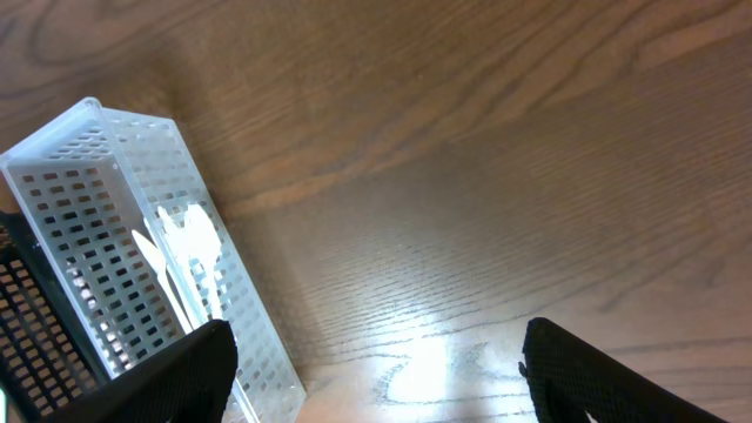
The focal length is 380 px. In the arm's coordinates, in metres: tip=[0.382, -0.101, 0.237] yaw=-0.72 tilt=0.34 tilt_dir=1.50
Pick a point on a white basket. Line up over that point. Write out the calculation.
White basket: at (102, 176)
Going straight down, the gripper lands at: (434, 206)
Offset right in the picture ≈ -0.344 m
Offset up in the picture ≈ 0.022 m
Picture right, in the arm's axes = (cos(yaw), sin(yaw)) = (cos(-0.72), sin(-0.72)) = (0.752, -0.659)
Picture up, in the arm's axes = (-sin(yaw), cos(yaw)) = (0.659, 0.752)
Move = offset right · picture right + offset up · picture up = -0.344 · (0.752, -0.659) + 0.022 · (0.659, 0.752) = (-0.244, 0.243) m
Goal = tip + move = (0.382, -0.101) + (-0.244, 0.243) = (0.138, 0.142) m
Distance to move = √((-0.244)² + 0.243²) = 0.344 m
Lined up to begin with (within 0.02 m)? 0.344 ≥ 0.02, so no
